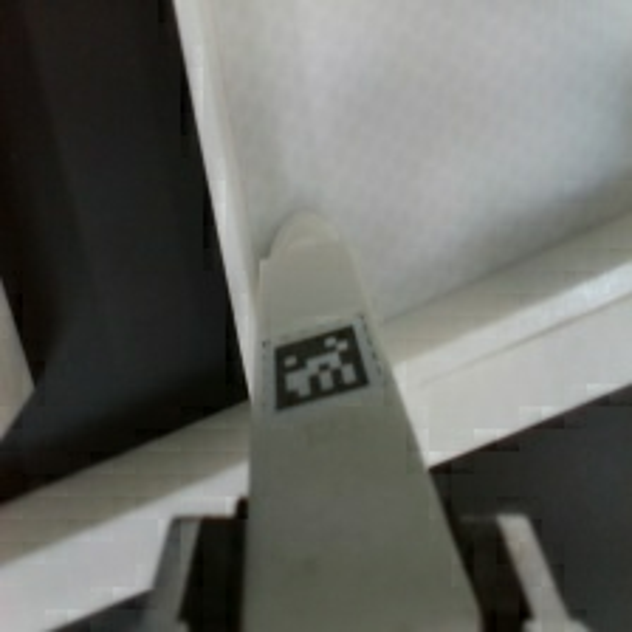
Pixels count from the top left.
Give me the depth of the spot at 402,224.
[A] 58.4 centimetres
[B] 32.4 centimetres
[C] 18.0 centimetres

C

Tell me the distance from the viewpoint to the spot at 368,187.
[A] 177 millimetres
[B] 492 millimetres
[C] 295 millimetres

A

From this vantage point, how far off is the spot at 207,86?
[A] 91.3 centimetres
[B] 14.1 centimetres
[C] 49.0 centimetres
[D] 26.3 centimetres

B

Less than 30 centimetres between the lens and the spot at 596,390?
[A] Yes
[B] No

A

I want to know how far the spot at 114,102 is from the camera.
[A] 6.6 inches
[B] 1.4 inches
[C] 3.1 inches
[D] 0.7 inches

A

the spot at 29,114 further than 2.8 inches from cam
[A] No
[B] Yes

B

